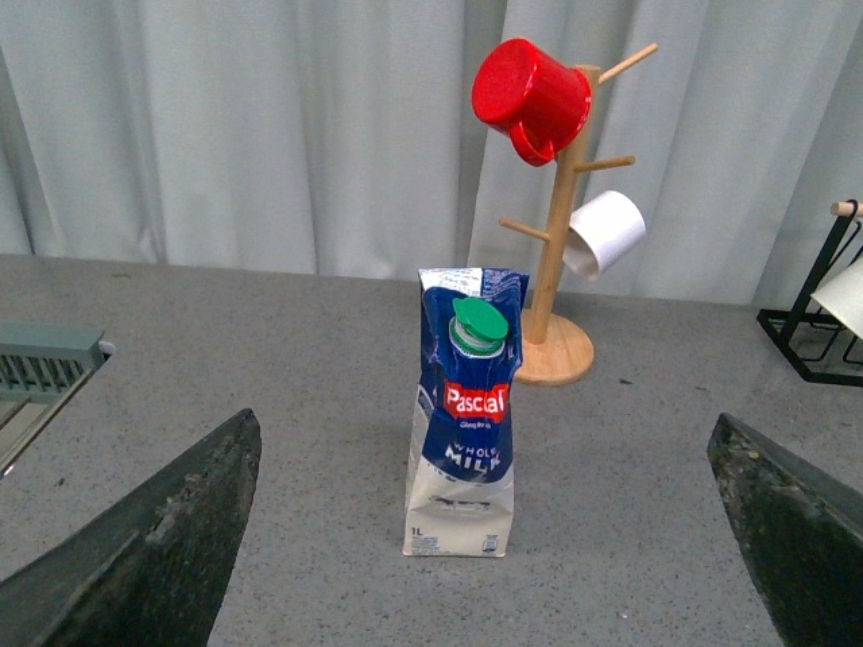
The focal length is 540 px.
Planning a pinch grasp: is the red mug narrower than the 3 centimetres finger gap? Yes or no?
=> No.
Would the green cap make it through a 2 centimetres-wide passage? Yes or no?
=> No.
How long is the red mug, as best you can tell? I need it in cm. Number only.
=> 9.2
